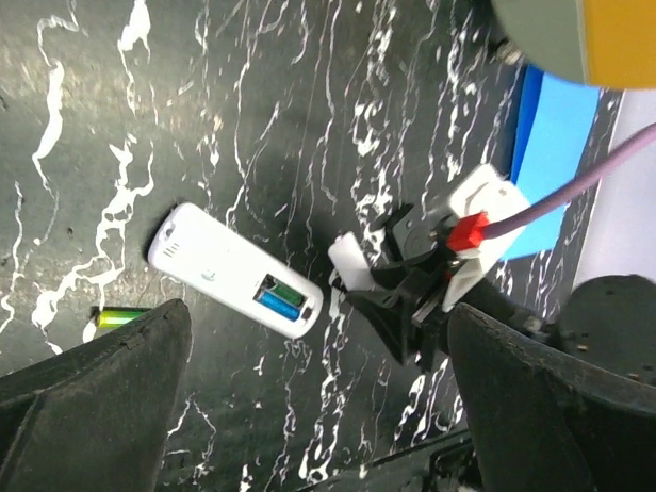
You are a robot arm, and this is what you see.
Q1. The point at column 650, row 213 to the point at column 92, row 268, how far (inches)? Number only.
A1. 32.0

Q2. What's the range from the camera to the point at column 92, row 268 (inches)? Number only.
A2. 10.3

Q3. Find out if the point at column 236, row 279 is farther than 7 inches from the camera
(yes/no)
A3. Yes

